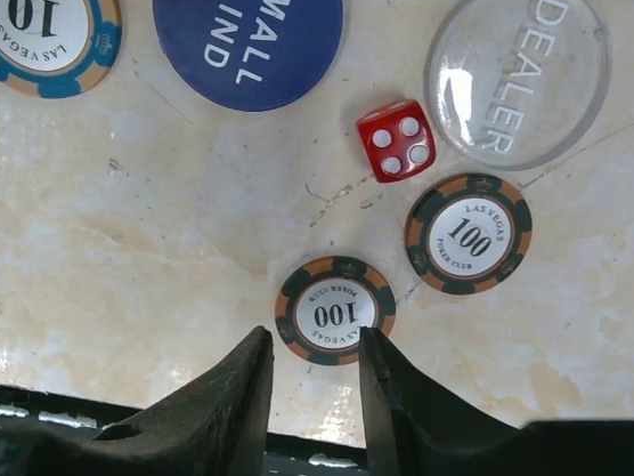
Projected onto the approach axis, the distance from the fingertips to the red die comes to 0.027m.
The off-center distance of the red die from the gripper centerline is 0.020m right.
